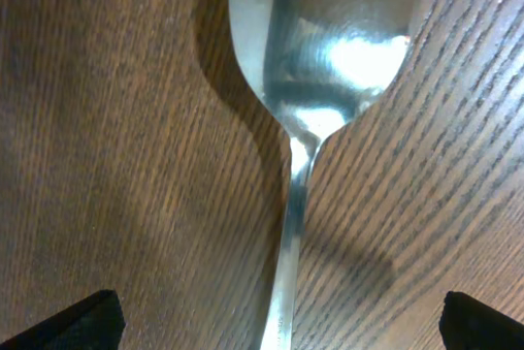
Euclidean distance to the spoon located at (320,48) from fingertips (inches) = 2.8
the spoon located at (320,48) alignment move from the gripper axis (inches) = right by 0.4, then up by 2.7
